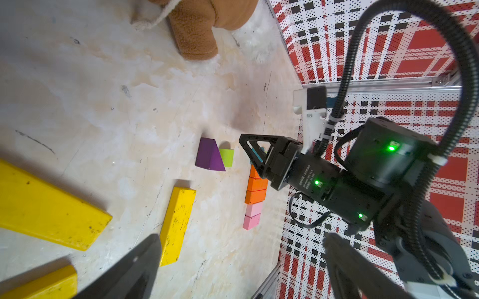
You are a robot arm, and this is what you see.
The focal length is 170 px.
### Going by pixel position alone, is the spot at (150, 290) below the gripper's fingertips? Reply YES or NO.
YES.

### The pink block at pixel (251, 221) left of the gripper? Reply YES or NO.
NO

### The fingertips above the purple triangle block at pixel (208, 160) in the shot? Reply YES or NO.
NO.

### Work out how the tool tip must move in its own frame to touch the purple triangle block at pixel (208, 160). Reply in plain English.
The fingertips will meet the purple triangle block at pixel (208, 160) after a gripper-frame move of 4.7 cm to the left, 3.5 cm down and 14.5 cm forward.

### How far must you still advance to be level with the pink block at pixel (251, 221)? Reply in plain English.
The along-axis distance from the fingertips to the pink block at pixel (251, 221) works out to 22.6 cm.

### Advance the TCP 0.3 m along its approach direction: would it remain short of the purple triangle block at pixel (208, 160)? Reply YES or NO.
NO

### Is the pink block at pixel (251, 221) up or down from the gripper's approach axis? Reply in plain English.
In the end effector's frame, the vertical direction toward the pink block at pixel (251, 221) is down.

